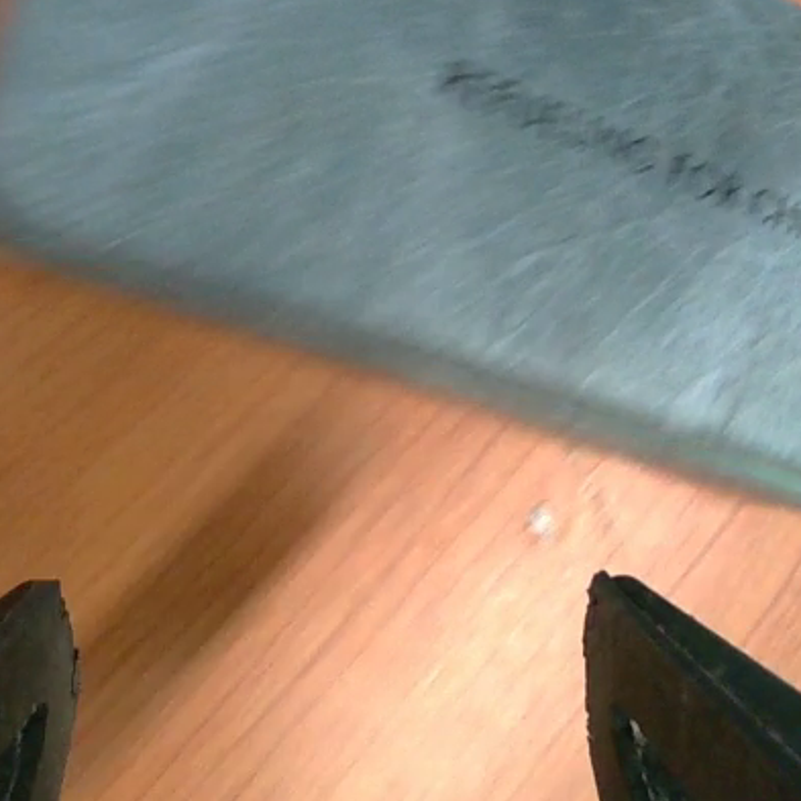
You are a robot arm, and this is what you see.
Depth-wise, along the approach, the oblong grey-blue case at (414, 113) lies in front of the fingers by 2.4 cm.
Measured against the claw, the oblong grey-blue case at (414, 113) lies right.
